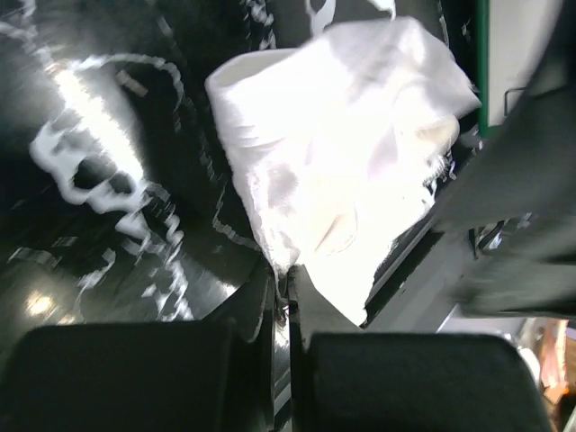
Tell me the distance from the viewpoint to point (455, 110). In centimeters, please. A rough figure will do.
15 cm
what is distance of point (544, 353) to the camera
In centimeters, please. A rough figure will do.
66 cm
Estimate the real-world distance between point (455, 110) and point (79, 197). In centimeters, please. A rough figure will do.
15 cm
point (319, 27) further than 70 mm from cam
yes
